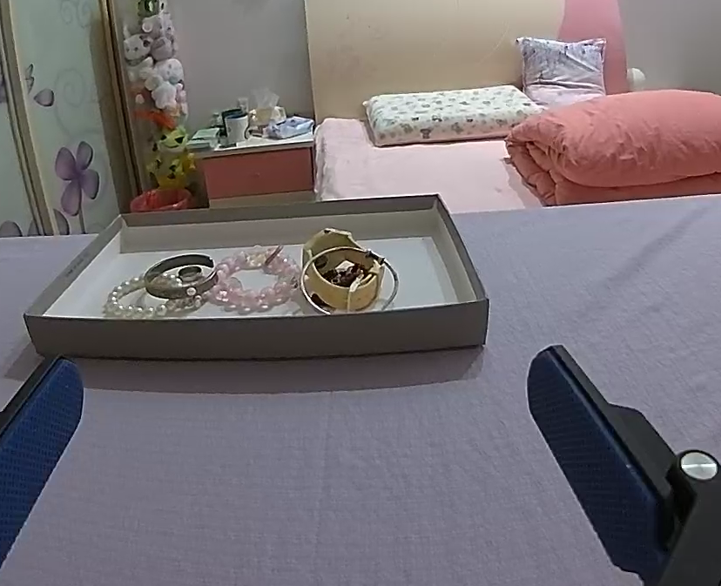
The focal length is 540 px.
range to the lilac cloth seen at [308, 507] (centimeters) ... 24
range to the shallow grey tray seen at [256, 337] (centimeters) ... 34
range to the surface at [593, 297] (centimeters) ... 39
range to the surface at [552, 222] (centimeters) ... 51
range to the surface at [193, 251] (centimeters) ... 51
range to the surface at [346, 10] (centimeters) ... 201
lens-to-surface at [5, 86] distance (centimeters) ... 129
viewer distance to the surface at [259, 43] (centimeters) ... 210
